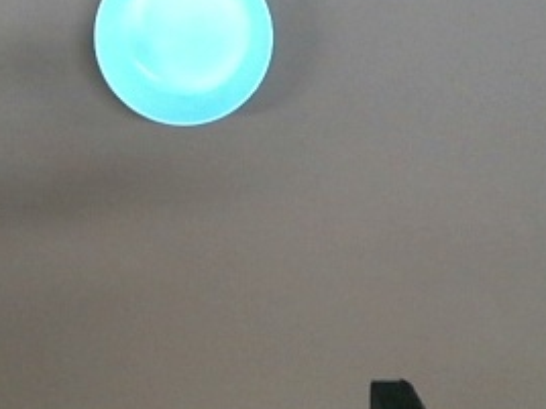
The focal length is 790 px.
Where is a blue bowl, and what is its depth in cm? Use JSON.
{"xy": [182, 19], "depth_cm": 57.4}
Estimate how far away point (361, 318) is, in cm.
62.7
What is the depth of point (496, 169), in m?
0.594
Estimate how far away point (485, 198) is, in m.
0.600
